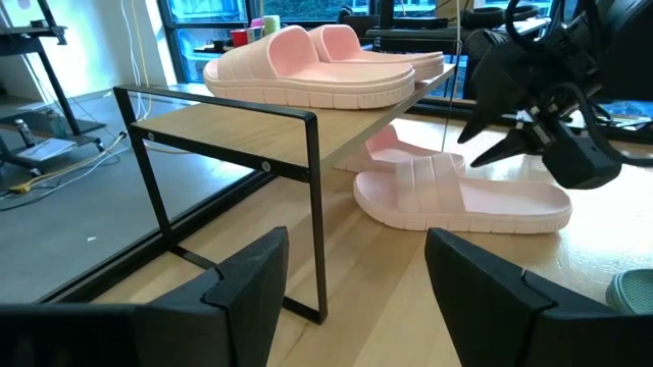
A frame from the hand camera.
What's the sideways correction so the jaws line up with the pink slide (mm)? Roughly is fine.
135 mm right.
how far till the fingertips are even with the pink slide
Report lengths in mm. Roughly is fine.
245 mm.
